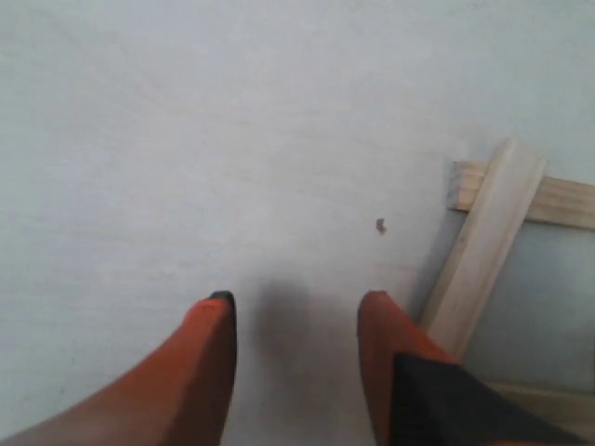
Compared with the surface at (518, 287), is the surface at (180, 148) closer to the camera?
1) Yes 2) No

1

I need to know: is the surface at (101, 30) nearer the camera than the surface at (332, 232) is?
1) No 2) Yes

2

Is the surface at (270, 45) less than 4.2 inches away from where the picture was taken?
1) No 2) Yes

1

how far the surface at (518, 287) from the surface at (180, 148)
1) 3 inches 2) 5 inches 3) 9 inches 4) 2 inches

2

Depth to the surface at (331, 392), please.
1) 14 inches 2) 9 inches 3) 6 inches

3

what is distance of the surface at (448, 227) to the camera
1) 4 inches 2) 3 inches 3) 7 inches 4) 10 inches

3

